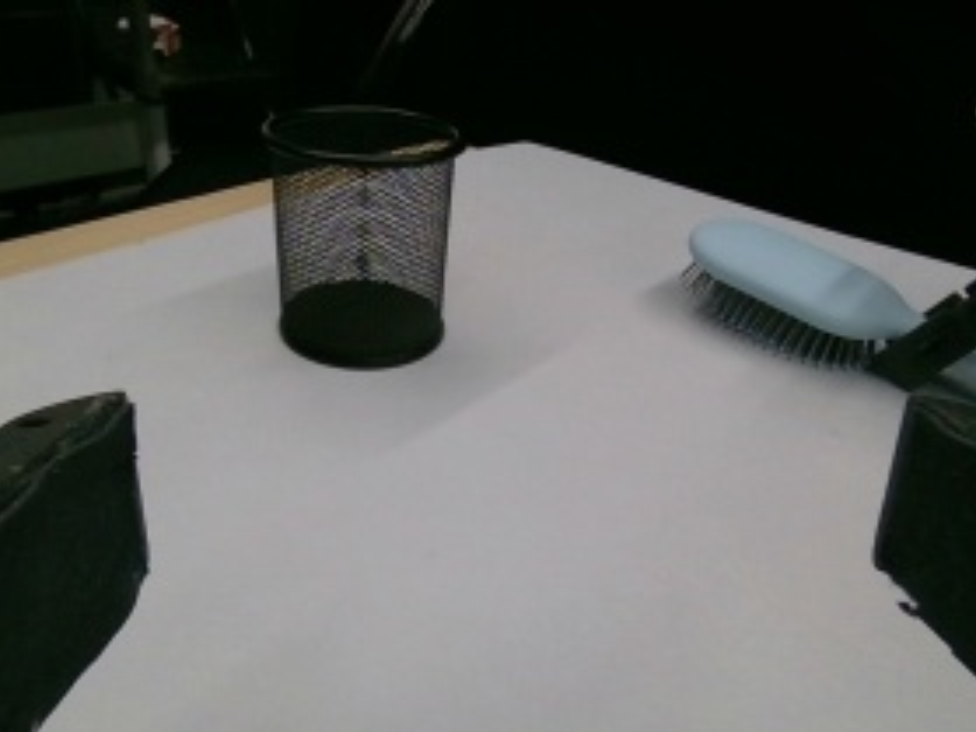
The cup at column 386, row 271 — depth?
a) 33.4 centimeters
b) 23.5 centimeters
a
Quick check: the cup at column 386, row 271 wider than 5.6 centimeters?
a) Yes
b) No
a
In the actual world, the cup at column 386, row 271 is how far from the hairbrush at column 778, row 288?
a) 20.5 centimeters
b) 34.8 centimeters
c) 12.1 centimeters
d) 58.9 centimeters
a
Please estimate the real-world length of the cup at column 386, row 271, taking its longest visible dimension.
a) 39.4 centimeters
b) 12.8 centimeters
c) 22.4 centimeters
b
